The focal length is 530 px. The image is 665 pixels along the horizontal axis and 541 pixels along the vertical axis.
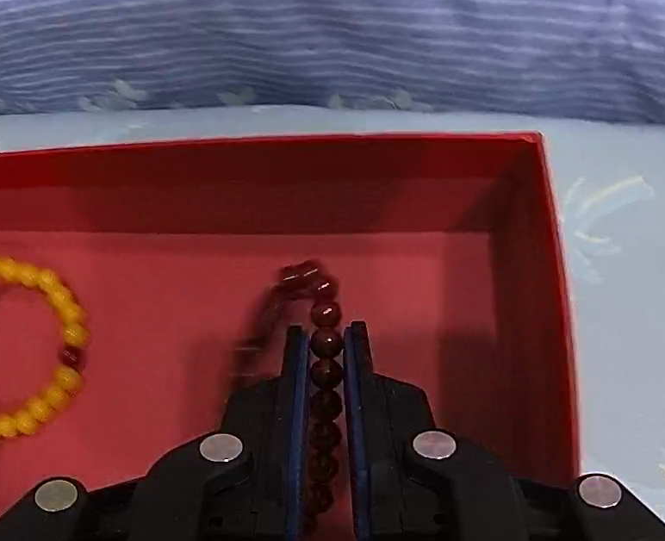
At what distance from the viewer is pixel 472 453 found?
0.07m

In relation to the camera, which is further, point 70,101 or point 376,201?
point 70,101

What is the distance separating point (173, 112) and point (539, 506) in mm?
199

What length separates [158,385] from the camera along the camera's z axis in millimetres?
155

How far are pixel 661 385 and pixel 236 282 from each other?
0.13m

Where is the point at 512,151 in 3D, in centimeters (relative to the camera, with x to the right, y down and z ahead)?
(4.4, -2.8, 12.2)

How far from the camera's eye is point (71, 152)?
0.14 meters

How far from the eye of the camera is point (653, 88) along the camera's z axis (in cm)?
17.8

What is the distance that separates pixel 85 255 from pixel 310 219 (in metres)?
0.08

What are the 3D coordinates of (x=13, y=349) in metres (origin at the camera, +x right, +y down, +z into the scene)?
(-0.113, 0.031, 0.165)

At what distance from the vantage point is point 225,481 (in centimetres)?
7.0

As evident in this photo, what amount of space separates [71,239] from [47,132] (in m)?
0.07

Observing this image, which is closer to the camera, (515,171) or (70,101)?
(515,171)

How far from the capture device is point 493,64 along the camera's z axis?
189 millimetres

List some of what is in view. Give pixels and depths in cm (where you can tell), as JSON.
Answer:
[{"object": "yellow bead bracelet", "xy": [59, 306]}, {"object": "dark red bead bracelet", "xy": [325, 348]}, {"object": "shallow red box", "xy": [187, 149], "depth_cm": 13.2}]

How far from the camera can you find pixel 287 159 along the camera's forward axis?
13.3 cm

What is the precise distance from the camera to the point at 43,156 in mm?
139

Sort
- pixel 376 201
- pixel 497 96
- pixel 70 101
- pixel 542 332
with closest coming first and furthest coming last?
pixel 542 332
pixel 376 201
pixel 497 96
pixel 70 101
